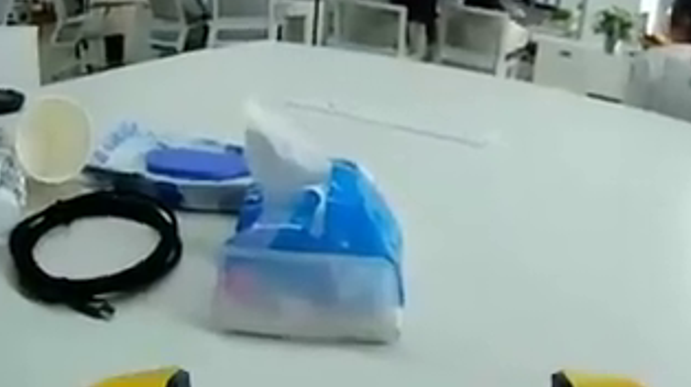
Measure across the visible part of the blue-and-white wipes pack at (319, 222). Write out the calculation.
Actual size ≈ 10.4 cm
Opposite edges: (303, 336), (328, 160)
Apparent size = sqrt((328 - 303)^2 + (336 - 160)^2) = 178 px
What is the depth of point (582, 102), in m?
0.97
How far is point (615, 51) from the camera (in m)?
3.12
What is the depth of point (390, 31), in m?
2.90
